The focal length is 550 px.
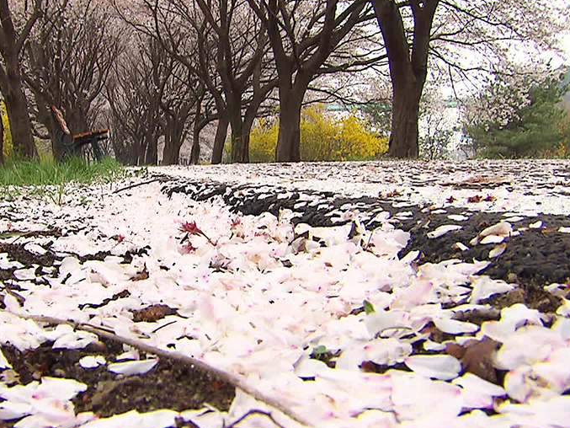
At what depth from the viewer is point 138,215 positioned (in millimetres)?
2913

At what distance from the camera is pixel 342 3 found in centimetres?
1584

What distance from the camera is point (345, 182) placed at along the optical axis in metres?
3.53

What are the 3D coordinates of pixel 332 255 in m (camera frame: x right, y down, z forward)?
(0.12, 0.11, 1.53)

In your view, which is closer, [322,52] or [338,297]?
[338,297]

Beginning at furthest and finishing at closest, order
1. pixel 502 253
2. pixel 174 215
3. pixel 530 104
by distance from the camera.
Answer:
pixel 530 104 → pixel 174 215 → pixel 502 253

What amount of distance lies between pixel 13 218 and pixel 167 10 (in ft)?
55.4

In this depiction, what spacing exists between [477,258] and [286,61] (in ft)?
35.1

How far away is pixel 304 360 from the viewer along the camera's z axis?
0.84m

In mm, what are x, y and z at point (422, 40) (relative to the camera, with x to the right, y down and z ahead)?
(2218, -2873, 9383)

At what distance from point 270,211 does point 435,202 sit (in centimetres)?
72

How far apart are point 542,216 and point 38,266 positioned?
1450 mm

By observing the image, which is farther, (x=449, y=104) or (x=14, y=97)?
(x=449, y=104)

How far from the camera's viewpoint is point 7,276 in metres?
1.43

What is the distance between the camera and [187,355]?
84cm

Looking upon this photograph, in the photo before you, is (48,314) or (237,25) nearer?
(48,314)

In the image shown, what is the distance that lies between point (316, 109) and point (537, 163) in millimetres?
17357

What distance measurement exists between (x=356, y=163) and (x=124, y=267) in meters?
6.05

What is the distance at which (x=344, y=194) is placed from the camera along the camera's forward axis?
2.54 meters

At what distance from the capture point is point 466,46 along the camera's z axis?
1554cm

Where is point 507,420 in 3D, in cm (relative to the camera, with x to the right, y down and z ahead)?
(24, 23, 66)

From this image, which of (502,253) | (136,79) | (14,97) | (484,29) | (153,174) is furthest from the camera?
(136,79)

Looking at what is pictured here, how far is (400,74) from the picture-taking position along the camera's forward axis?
29.1 feet
